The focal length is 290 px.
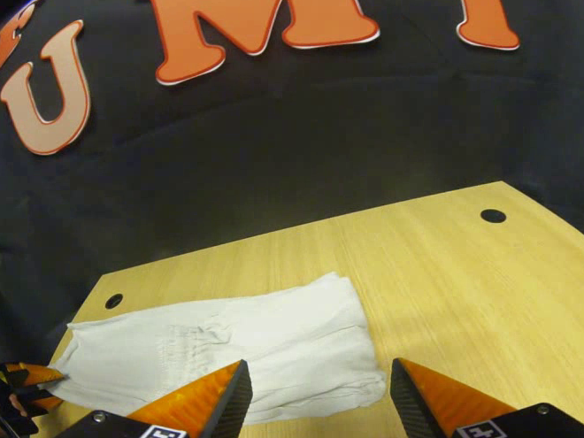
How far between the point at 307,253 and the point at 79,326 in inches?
21.83

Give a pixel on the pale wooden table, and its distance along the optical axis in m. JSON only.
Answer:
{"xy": [496, 302], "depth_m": 0.296}

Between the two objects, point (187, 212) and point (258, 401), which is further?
point (187, 212)

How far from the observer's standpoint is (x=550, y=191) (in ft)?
1.676

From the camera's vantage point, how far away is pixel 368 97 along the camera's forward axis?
422 mm

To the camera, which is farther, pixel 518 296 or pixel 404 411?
pixel 518 296

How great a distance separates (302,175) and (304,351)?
0.332 m

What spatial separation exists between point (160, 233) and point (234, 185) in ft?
0.656

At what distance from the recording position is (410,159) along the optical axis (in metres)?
0.505

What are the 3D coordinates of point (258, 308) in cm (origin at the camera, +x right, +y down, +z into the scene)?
(-5.3, 15.5, 41.5)

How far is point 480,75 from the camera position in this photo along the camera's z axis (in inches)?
15.11

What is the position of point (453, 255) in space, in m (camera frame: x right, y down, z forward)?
(0.264, 0.063, 0.408)

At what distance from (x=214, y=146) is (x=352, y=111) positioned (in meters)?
0.235

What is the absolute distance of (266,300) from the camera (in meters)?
0.427

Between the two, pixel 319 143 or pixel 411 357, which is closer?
pixel 411 357

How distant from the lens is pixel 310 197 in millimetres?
538

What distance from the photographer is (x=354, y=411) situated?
0.238 meters

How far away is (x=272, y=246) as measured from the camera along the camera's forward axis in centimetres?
59.3
